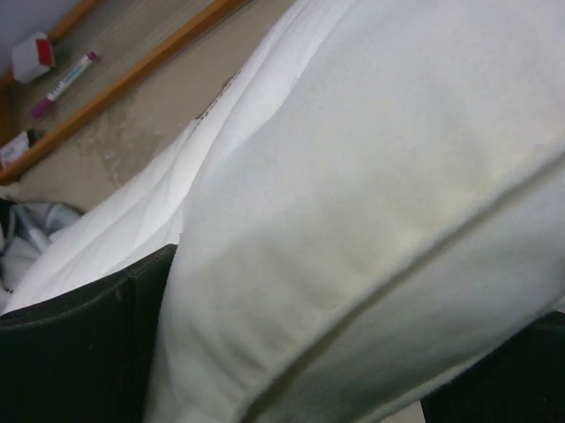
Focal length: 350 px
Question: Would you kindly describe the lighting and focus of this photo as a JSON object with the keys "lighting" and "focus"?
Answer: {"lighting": "dim, indoor", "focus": "somewhat soft"}

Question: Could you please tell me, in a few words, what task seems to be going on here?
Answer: Gripping or handling a white pillow

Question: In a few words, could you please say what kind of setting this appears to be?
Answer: Indoors, with a wood-edged surface behind

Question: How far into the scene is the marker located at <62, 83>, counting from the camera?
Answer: 49.3 centimeters

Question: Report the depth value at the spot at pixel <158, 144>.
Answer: 40.7 centimeters

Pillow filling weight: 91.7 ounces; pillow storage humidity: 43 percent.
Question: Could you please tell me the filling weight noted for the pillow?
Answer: The pillow's filling weight is noted as 91.7 ounces.

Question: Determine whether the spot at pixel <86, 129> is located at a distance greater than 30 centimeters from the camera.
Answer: yep

